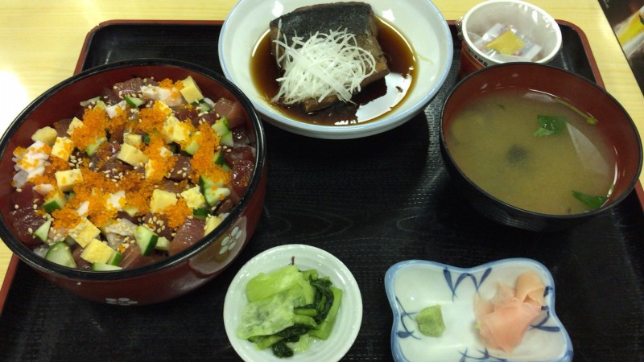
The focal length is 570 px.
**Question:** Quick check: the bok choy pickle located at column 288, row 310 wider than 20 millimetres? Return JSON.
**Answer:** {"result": true}

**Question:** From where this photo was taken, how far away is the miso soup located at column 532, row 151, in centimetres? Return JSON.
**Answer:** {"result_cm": 35.5}

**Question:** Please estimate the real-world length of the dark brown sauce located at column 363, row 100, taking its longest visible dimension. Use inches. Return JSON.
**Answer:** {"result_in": 4.6}

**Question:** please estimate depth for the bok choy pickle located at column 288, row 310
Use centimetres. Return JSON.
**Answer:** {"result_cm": 30.6}

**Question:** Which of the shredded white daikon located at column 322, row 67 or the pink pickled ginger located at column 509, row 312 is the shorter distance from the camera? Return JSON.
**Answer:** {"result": "pink pickled ginger"}

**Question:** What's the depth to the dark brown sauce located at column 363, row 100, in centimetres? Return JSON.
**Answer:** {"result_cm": 42.0}

